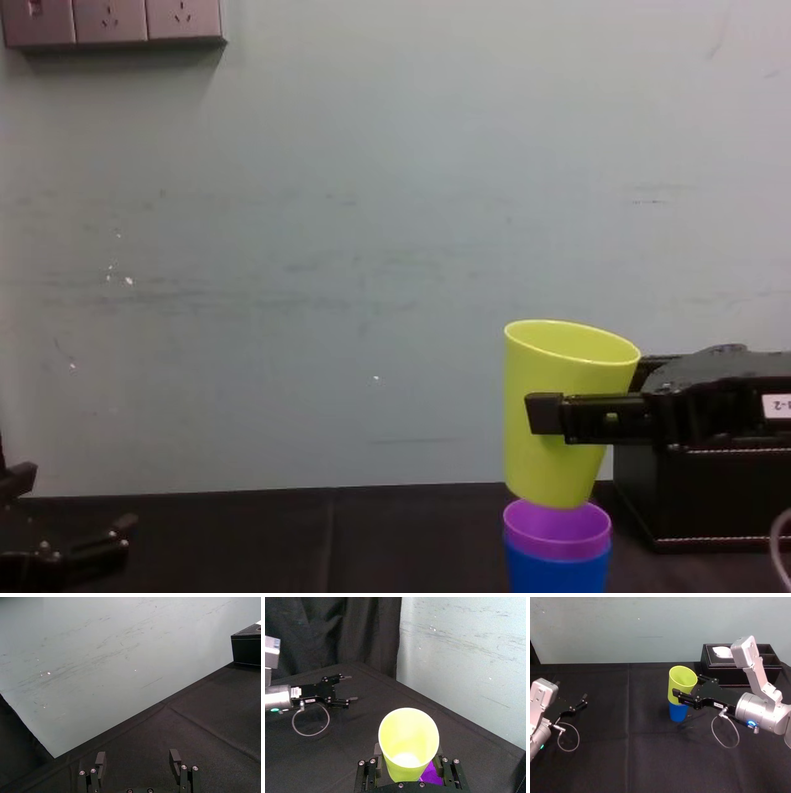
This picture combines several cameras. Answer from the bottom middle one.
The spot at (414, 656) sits 96.4 centimetres from the camera.
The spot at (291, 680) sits 69.6 centimetres from the camera.
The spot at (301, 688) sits 38.6 centimetres from the camera.
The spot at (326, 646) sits 78.6 centimetres from the camera.
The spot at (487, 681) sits 67.9 centimetres from the camera.
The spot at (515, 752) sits 40.6 centimetres from the camera.
